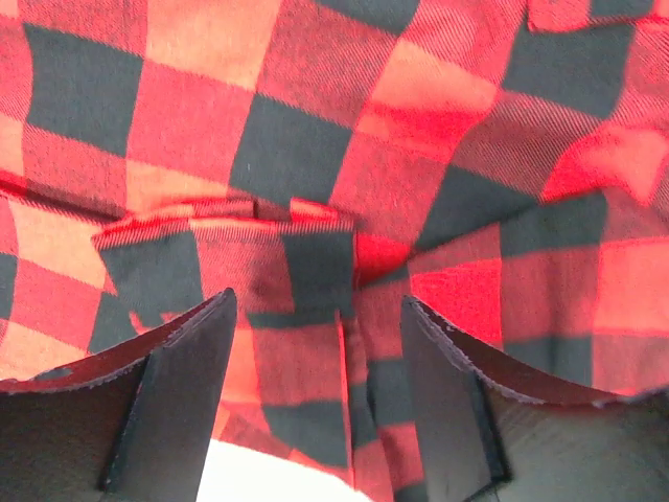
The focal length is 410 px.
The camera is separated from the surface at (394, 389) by 19.8 cm.
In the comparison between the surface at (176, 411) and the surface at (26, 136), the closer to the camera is the surface at (176, 411).
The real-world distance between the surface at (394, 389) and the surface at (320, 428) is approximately 4.0 cm.
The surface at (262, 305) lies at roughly 16.9 cm from the camera.
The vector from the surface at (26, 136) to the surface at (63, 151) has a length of 1.5 cm.
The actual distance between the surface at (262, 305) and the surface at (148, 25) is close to 11.0 cm.
